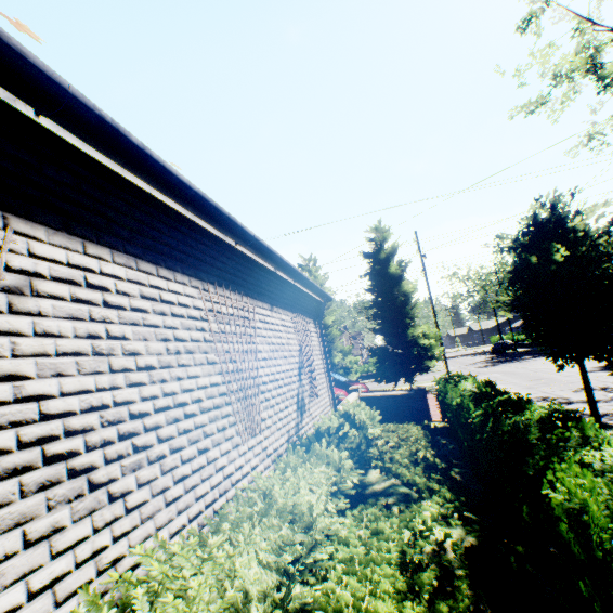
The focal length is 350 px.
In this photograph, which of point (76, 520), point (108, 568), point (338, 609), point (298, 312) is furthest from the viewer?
point (298, 312)

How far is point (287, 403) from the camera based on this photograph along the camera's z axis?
223 inches

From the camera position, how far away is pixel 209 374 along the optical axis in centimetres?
354

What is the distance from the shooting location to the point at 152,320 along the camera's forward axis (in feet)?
9.37

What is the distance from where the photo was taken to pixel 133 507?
7.34ft

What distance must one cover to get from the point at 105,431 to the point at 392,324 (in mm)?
23120

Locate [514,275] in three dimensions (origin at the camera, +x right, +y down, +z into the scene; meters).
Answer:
(5.83, -0.84, 10.04)

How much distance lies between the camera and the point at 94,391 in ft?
7.07

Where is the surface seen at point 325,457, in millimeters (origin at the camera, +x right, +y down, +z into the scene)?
(256, 2138, 4822)

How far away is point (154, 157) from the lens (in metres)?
2.66

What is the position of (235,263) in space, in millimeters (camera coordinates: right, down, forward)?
(-1007, -592, 4851)

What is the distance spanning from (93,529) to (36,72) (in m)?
2.53

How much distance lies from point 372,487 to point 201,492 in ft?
11.0

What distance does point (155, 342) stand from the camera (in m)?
2.83

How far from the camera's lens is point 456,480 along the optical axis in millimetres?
6636

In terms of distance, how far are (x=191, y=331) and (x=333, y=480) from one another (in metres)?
2.55

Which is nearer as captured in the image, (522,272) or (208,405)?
(208,405)

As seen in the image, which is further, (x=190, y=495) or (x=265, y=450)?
(x=265, y=450)

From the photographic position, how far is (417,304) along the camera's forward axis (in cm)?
2494

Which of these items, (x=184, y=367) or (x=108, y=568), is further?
(x=184, y=367)

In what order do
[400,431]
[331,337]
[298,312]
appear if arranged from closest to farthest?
[298,312] < [400,431] < [331,337]

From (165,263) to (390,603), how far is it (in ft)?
12.0

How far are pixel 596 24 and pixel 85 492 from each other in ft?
90.4
